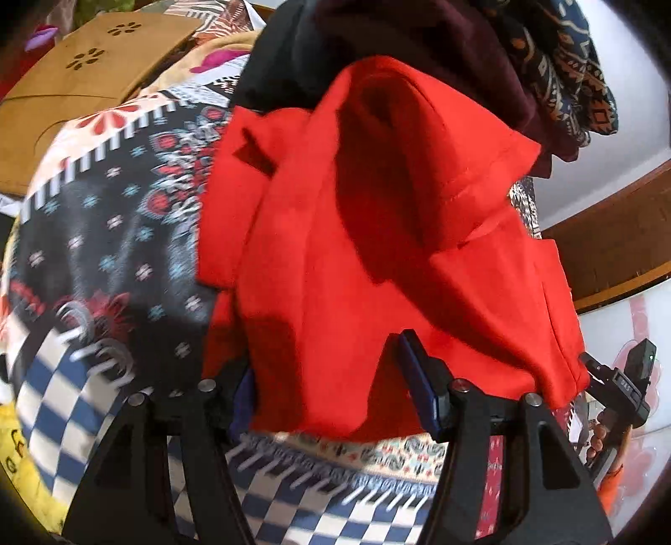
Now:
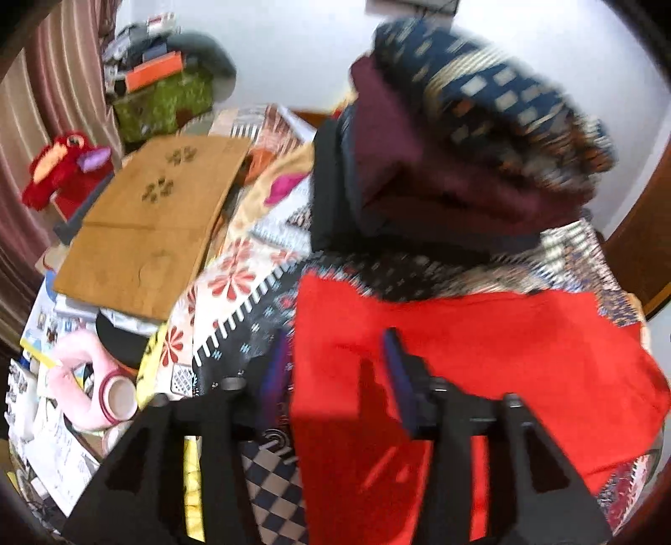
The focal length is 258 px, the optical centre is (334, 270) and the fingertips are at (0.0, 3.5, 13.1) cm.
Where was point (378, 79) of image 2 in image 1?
out of view
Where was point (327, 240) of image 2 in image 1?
[251, 99]
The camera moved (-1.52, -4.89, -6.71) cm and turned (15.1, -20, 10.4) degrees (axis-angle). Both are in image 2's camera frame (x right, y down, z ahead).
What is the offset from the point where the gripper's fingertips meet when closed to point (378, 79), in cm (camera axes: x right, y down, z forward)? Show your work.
Match in image 1: out of view, so can't triangulate
Estimated depth ≈ 17.0 cm
Right of the camera ≈ 3.7 cm
Down from the camera ≈ -16.0 cm
From the fingertips = (right, down, depth) - fingertips = (3.7, -16.0, 17.0) - (0.0, 3.5, 13.1) = (3.7, -19.5, 3.9) cm
Between the fingers? no
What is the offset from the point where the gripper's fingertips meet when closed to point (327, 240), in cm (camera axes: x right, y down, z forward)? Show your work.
Match in image 1: (251, 99)
Lens distortion: too large to triangulate
Estimated depth ≈ 28.4 cm
Right of the camera = (x - centre x) · depth / focal length = (327 - 334) · 28.4 / 258 = -0.8 cm
Down from the camera = (y - centre y) · depth / focal length = (240 - 270) · 28.4 / 258 = -3.3 cm
From the fingertips = (right, down, depth) - fingertips = (-0.8, -3.3, 28.4) - (0.0, 3.5, 13.1) = (-0.8, -6.8, 15.3) cm
Between the fingers? no
